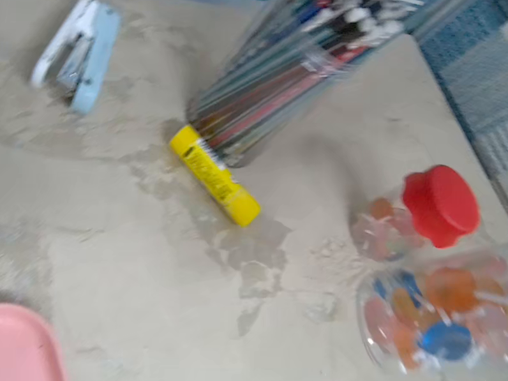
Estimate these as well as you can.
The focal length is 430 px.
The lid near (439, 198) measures 6.3 cm across.
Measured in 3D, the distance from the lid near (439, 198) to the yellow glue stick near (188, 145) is 22.7 cm.
